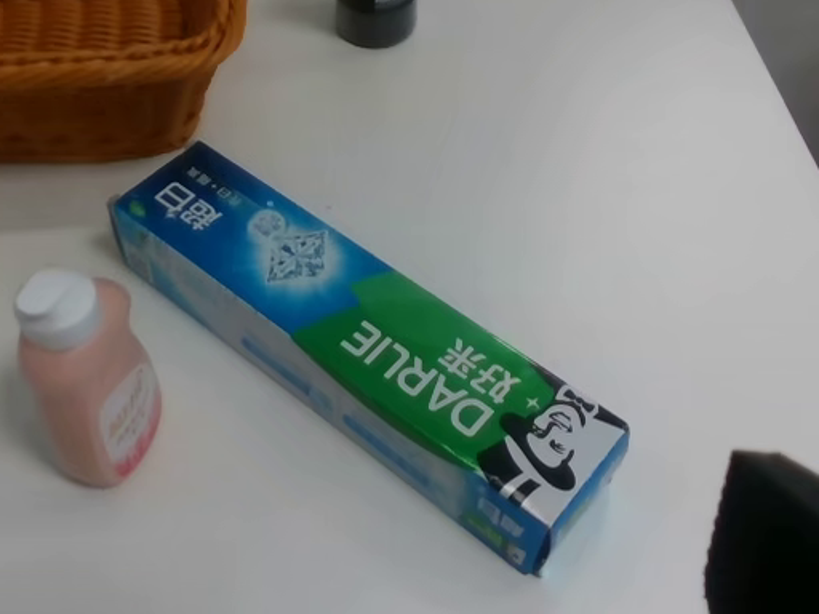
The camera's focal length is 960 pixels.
The distance separating the basket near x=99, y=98 from the fingertips is 35.9 centimeters.
